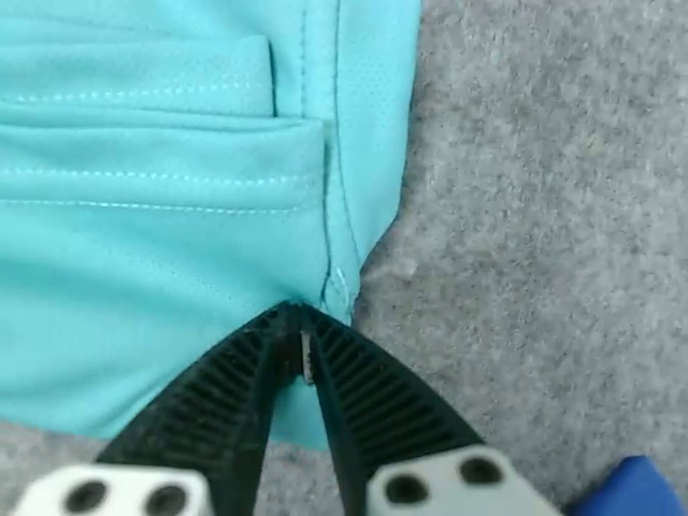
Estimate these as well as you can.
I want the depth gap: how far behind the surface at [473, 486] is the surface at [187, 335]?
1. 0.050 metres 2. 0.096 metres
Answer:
1. 0.050 metres
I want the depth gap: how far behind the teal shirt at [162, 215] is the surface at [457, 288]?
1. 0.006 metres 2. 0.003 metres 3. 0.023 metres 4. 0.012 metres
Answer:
3. 0.023 metres
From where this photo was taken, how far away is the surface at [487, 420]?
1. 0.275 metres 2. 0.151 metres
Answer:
2. 0.151 metres
